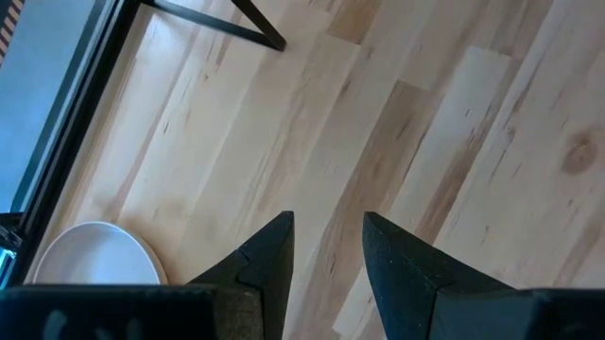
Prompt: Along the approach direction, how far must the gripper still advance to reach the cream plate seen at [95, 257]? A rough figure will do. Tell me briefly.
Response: 21 centimeters.

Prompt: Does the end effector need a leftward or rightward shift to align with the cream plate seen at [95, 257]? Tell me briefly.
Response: Left, judging by the image.

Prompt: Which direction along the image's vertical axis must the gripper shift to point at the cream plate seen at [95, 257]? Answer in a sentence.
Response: It's down.

